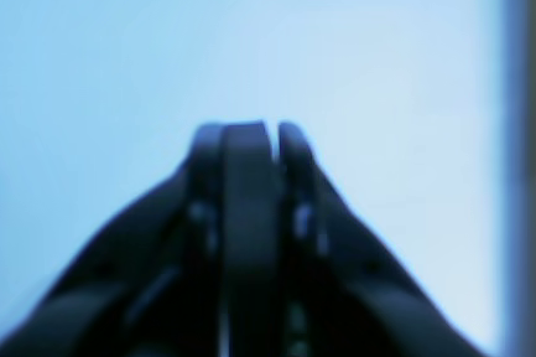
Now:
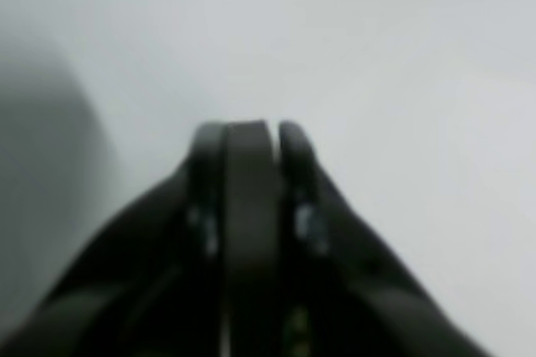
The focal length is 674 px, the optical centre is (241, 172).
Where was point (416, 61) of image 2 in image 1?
[43, 140]
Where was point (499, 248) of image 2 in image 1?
hidden
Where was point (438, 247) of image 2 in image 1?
hidden
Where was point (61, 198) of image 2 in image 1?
out of view
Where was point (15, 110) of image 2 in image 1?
out of view
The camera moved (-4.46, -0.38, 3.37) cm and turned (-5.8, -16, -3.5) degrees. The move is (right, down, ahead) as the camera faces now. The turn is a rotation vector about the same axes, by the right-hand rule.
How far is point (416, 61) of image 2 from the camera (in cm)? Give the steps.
In image 1: (43, 140)
Lens distortion: small
Without the rotation = (43, 140) rotated by (5.8, 16, 3.5) degrees = (240, 67)
Parallax in x = 240 - 416 = -176 px
Pixels from centre = 240 - 241 = -1 px
Depth = (focal length · move right - pixels from centre · move ahead) / parallax = (674 · (-4.46) - (-1) · 3.37) / (-176) = (-3006.04 - (-3.37)) / (-176) = -3002.67 / (-176) = 17.1 cm
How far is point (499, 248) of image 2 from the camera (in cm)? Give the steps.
In image 1: hidden, so can't triangulate
Depth ≈ 16.3 cm
